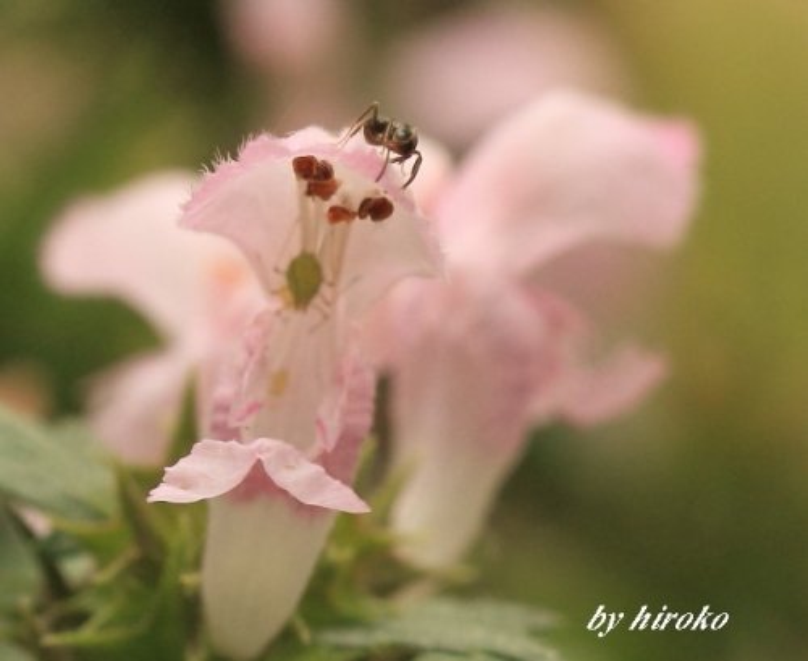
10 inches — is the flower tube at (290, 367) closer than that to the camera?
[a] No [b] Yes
[b]
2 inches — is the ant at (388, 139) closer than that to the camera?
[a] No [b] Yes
[a]
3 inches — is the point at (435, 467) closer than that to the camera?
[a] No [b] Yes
[a]
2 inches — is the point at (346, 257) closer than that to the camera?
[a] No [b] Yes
[a]
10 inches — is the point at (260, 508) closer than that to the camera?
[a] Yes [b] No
[a]
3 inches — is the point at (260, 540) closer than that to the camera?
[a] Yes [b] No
[b]
